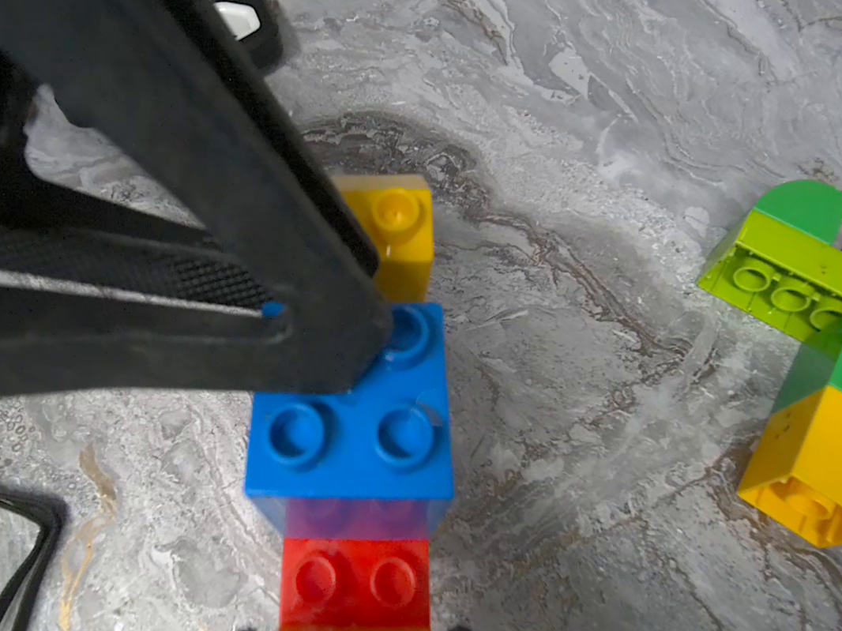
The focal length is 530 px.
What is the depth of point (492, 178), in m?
0.274
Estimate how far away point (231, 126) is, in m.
0.056
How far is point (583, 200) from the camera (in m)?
0.267
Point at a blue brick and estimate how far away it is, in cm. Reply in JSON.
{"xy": [355, 449], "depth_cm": 8.0}
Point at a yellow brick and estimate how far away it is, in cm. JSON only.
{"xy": [829, 473], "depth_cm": 17.9}
